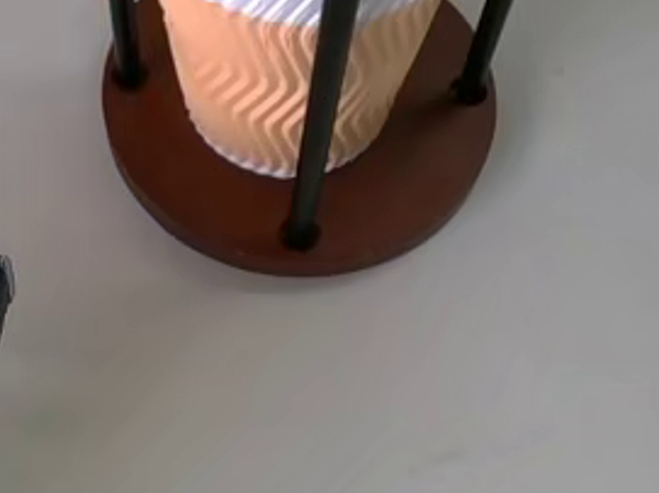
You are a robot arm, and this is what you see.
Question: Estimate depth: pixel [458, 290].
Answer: approx. 23.5 cm

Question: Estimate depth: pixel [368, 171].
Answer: approx. 23.7 cm

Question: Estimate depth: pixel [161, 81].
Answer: approx. 24.3 cm

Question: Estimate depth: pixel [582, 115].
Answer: approx. 26.0 cm

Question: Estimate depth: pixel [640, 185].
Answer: approx. 25.2 cm

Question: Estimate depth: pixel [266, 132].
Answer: approx. 21.2 cm

